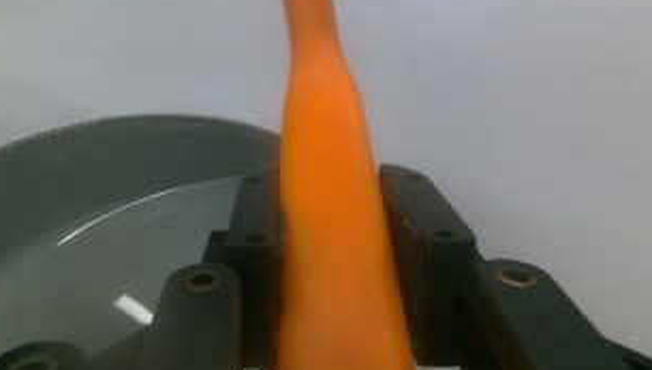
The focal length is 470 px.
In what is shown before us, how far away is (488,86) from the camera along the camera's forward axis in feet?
0.766

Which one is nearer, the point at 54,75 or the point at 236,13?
the point at 54,75

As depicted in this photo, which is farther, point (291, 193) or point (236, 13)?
point (236, 13)

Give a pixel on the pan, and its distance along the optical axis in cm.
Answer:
(50,232), 17.2 cm

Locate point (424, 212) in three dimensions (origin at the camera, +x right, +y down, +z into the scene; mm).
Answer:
(18, 5, 86)

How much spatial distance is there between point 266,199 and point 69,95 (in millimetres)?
207

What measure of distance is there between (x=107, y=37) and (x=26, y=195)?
0.156 m

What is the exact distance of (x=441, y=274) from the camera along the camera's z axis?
77 millimetres

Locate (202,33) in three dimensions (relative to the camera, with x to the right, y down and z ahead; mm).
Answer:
(-78, -95, 284)

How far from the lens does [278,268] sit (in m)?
0.081

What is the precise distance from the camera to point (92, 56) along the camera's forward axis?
270 millimetres

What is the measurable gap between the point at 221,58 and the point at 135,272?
0.143 meters

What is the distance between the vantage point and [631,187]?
186mm

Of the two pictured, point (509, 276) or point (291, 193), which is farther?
point (291, 193)

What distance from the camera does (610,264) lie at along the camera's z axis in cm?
16.3

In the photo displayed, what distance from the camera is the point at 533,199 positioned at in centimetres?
18.3

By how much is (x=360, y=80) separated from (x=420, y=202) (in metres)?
0.162

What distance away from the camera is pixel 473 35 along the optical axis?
0.267 metres
